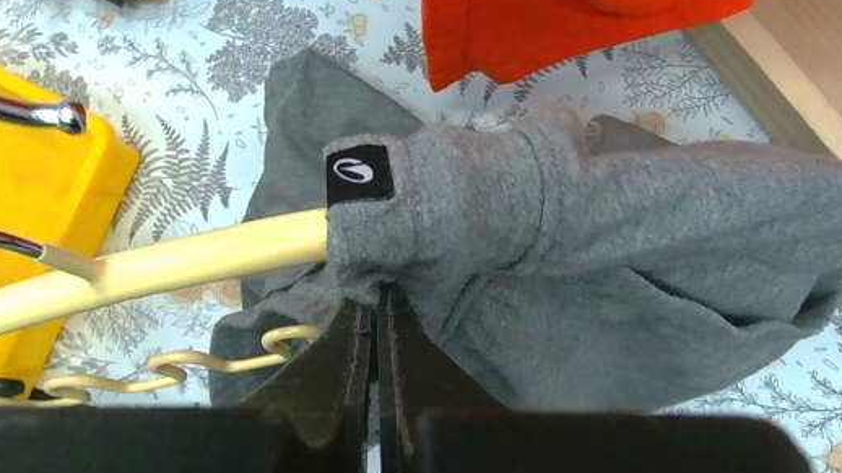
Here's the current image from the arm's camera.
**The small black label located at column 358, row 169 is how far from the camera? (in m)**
0.138 m, roughly.

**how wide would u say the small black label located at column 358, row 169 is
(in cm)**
1.4 cm, roughly.

